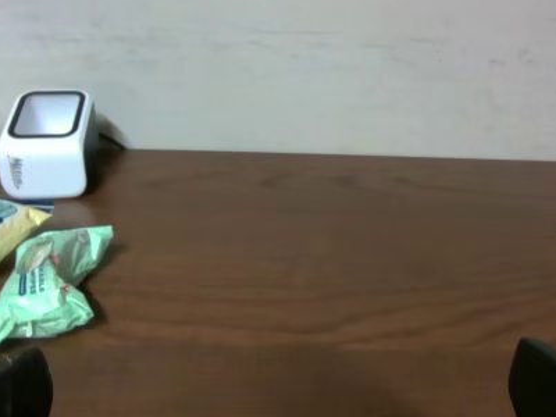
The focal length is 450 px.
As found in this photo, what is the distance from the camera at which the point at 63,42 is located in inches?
21.40

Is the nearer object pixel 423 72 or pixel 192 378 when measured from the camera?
pixel 192 378

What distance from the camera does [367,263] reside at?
0.403 meters

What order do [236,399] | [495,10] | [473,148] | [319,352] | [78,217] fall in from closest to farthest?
1. [236,399]
2. [319,352]
3. [78,217]
4. [495,10]
5. [473,148]

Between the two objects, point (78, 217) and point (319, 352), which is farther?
point (78, 217)

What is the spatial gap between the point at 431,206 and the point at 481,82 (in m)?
0.194

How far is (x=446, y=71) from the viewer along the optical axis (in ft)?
1.855

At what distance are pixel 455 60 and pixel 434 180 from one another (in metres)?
0.149

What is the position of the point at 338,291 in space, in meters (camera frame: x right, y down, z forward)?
(0.049, 0.068, 0.369)

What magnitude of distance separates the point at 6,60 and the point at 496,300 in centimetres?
60.3

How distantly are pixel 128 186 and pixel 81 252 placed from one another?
16.8 centimetres

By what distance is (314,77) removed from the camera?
1.861 feet

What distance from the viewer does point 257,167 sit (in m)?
0.572

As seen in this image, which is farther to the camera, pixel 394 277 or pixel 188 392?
pixel 394 277

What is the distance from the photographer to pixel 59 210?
0.468 metres

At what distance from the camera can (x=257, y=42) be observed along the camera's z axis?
0.546m

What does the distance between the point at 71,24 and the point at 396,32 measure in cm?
38.5

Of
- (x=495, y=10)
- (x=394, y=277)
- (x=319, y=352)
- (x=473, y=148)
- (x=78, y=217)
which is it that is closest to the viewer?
(x=319, y=352)

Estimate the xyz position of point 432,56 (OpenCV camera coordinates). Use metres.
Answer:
(0.189, -0.185, 0.556)

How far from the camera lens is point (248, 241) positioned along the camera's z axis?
429 millimetres

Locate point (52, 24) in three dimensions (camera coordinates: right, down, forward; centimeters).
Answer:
(-26.7, -21.8, 53.3)

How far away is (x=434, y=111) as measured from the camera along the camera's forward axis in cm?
59.0

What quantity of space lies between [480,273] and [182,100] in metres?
0.402
